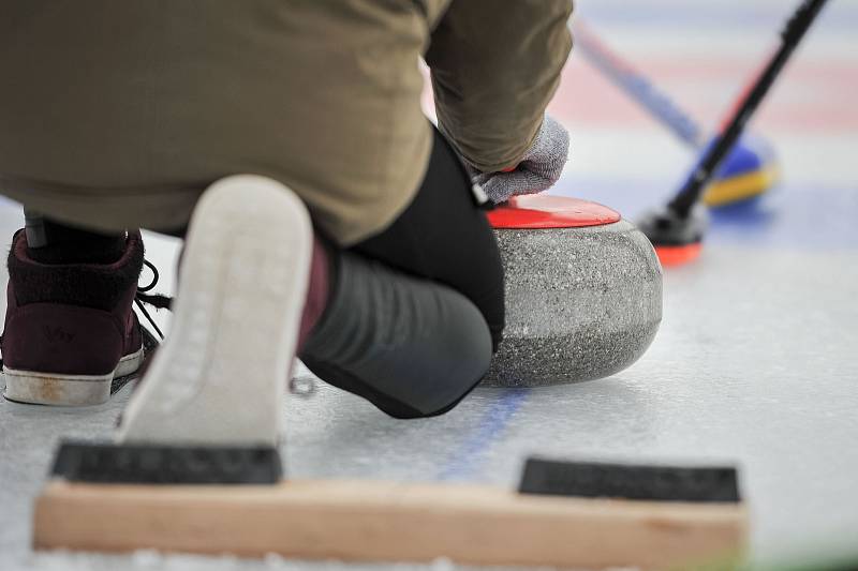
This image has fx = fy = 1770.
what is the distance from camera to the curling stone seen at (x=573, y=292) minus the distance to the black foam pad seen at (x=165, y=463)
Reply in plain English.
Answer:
The curling stone seen at (x=573, y=292) is farther by 0.36 meters.
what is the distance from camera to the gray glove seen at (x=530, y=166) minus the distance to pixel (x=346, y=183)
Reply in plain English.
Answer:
The gray glove seen at (x=530, y=166) is farther by 0.39 meters.
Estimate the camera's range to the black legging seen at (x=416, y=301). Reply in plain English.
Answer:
About 1.21 meters.
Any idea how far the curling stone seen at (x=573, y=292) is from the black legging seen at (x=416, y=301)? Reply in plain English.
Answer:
Straight line: 0.28 meters.
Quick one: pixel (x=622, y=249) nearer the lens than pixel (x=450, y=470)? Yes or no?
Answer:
No
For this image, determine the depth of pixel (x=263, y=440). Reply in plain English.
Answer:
1.10 meters.
